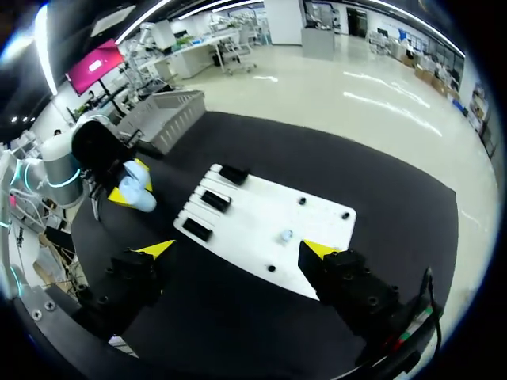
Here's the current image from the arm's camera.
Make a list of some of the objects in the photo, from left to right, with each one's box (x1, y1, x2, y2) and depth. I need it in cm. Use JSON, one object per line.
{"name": "gray plastic crate", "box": [118, 90, 206, 154], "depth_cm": 57.4}
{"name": "white desk", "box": [168, 32, 237, 78], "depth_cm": 288.3}
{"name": "white plastic board", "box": [173, 164, 356, 299], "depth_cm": 26.4}
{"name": "small light blue object", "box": [280, 230, 293, 243], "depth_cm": 22.1}

